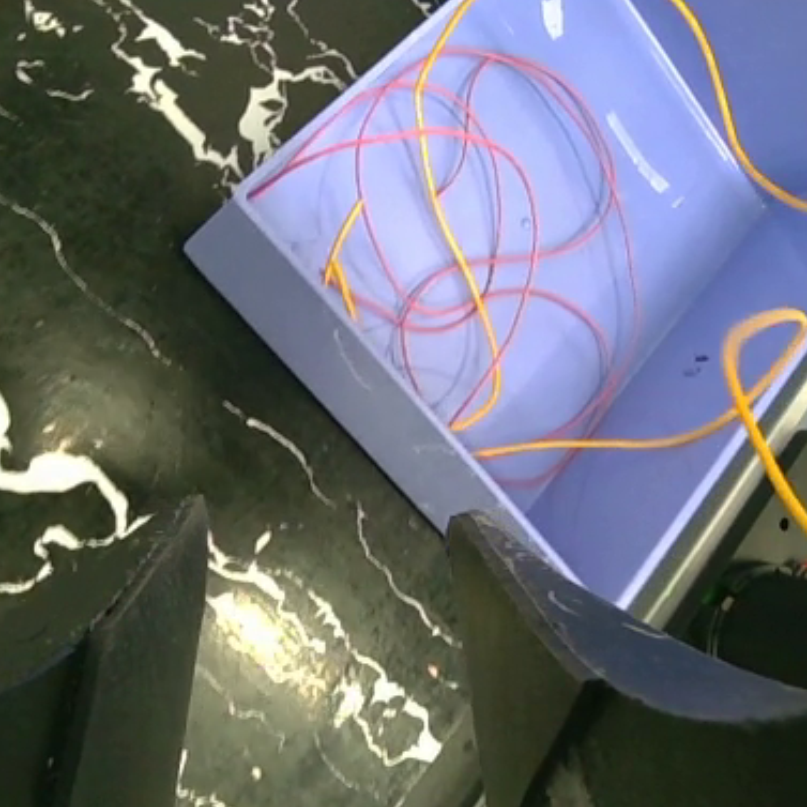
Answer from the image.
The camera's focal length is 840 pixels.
In this picture, the lilac bin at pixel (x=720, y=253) is left of the gripper or right?
right

How far forward must the end effector still travel before its fingertips draw level with the lilac bin? Use centimeters.
21.3 centimetres

